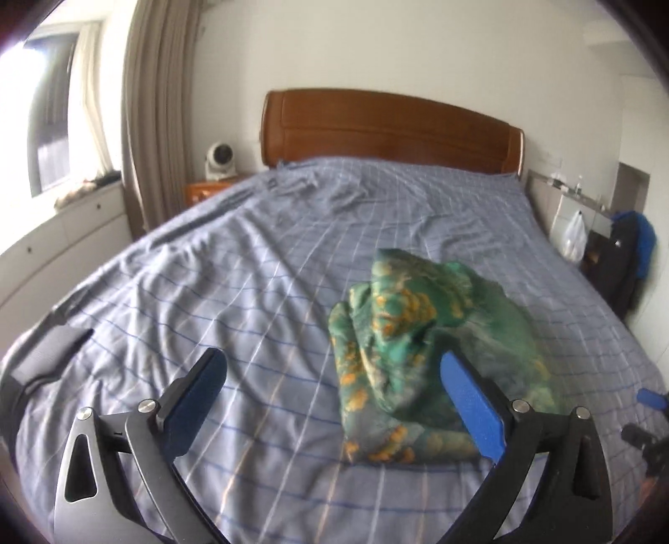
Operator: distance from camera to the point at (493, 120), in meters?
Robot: 1.25 m, roughly.
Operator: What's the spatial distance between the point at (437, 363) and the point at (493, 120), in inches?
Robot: It comes to 72 in.
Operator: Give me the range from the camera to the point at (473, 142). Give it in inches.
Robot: 53 in.
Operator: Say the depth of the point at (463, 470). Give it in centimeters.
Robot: I'd estimate 20 cm.
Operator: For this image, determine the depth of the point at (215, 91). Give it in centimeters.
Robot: It's roughly 146 cm from the lens.
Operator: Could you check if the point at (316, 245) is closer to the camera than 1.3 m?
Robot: Yes.
